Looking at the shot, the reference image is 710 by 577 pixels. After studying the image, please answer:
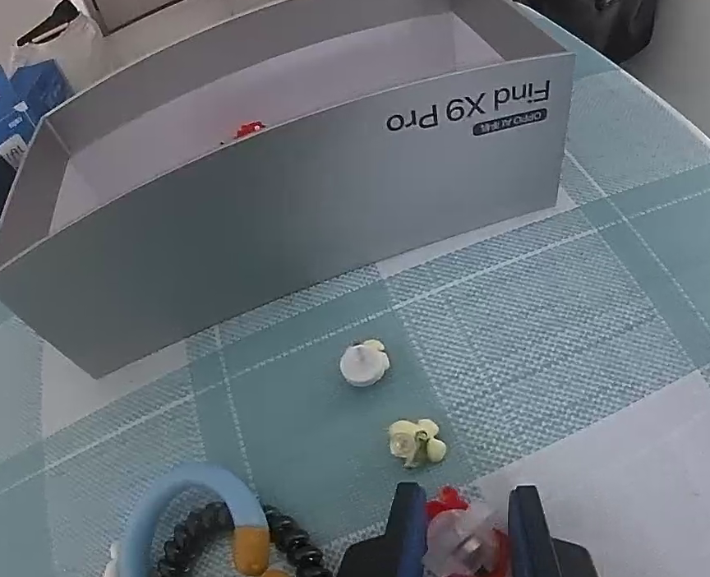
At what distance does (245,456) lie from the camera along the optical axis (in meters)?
0.14

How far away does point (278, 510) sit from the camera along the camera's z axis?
0.13 meters

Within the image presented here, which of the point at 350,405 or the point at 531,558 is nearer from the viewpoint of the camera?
the point at 531,558

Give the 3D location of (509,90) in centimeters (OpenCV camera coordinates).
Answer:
(3.9, -5.6, 12.8)

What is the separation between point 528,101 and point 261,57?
0.388 ft

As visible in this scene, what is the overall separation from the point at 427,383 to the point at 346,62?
0.14 meters

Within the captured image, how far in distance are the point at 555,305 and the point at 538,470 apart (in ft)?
0.17

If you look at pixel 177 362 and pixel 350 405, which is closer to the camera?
pixel 350 405

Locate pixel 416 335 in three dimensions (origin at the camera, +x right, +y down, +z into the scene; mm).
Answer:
(18, 14, 151)

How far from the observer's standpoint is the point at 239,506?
11.6 centimetres

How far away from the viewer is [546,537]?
3.34 inches

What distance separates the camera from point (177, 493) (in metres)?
0.13

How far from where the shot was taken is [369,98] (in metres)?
0.12

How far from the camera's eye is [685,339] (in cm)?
12.8

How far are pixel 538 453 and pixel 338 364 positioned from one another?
64mm

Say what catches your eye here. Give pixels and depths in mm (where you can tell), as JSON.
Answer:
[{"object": "grey box", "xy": [301, 214], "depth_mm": 145}, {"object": "small red-and-clear ornament", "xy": [465, 546]}]

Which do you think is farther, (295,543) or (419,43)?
(419,43)

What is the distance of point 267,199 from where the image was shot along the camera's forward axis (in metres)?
0.14
